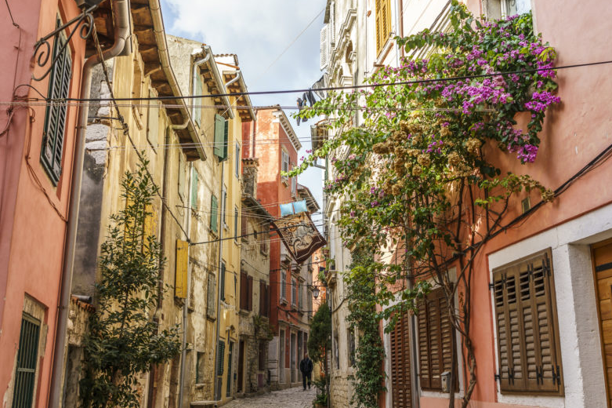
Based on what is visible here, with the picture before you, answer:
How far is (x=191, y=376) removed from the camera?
17801 millimetres

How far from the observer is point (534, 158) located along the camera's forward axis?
5939 millimetres

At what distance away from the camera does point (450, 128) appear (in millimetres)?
6813

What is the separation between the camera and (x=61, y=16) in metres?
6.77

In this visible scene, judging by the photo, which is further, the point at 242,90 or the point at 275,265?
the point at 275,265

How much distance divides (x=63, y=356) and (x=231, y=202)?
60.5ft

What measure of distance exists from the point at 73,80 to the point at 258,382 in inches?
1020

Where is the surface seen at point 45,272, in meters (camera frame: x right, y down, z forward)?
(-2.62, 0.69, 6.55)

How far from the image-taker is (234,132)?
26.4m

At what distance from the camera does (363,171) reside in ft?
28.5

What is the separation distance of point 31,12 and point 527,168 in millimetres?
4741

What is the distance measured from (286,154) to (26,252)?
35.1 metres

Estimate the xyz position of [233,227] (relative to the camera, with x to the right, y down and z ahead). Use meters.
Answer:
(-2.91, 0.96, 25.88)

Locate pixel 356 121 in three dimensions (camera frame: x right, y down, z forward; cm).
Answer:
(117, -190, 1494)

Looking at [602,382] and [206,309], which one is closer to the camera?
[602,382]

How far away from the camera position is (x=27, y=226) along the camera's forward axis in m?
5.66

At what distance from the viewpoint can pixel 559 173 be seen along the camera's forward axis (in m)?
5.64

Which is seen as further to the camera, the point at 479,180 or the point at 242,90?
the point at 242,90

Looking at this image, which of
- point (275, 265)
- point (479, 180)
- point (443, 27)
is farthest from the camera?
point (275, 265)

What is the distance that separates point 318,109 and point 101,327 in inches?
172

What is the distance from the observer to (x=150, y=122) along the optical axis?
43.2 ft

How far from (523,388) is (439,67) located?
3295 mm

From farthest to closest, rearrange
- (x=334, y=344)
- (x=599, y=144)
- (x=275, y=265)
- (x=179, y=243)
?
(x=275, y=265) > (x=334, y=344) > (x=179, y=243) > (x=599, y=144)
